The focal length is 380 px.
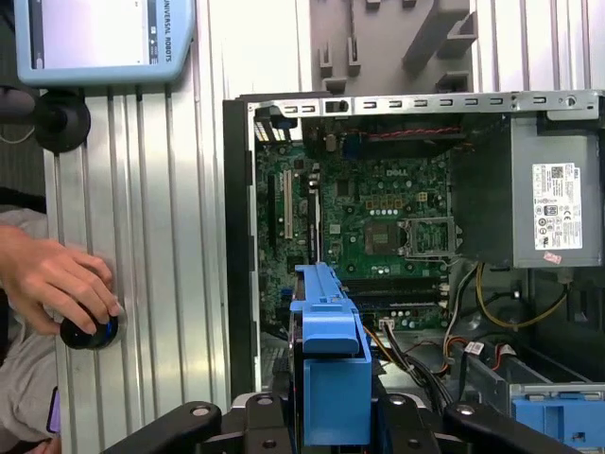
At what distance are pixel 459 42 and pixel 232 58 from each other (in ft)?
0.96

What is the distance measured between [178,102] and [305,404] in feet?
1.58

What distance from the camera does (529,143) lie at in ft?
1.10

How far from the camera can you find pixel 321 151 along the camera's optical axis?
0.48 m

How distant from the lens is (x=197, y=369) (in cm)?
50.8

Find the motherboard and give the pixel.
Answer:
(378, 227)

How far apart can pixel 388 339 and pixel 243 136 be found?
0.28 meters

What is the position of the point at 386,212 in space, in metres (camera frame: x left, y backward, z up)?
(-0.108, -0.470, 0.024)

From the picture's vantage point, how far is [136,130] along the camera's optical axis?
0.51 metres

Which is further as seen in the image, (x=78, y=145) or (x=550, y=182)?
(x=78, y=145)

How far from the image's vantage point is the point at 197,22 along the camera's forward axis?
504 millimetres

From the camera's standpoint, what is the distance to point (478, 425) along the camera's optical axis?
0.335ft

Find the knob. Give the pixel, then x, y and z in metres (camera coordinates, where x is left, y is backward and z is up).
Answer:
(87, 340), at (0.262, -0.458, -0.134)

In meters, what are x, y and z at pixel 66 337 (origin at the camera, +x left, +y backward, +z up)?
(0.287, -0.457, -0.130)

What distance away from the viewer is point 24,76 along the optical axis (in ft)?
1.56

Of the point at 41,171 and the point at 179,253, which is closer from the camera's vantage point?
the point at 179,253

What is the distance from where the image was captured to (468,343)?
1.451 ft

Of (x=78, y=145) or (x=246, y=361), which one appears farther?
(x=78, y=145)

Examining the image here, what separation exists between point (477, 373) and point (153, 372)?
1.343ft
